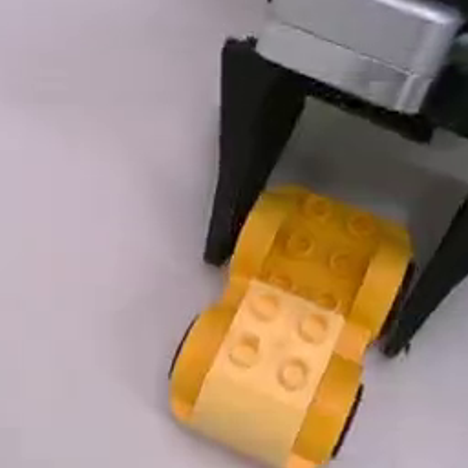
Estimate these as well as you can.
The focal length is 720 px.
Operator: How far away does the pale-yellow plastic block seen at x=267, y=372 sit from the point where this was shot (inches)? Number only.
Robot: 8.4
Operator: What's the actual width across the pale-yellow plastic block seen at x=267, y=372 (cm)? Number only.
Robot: 5.0
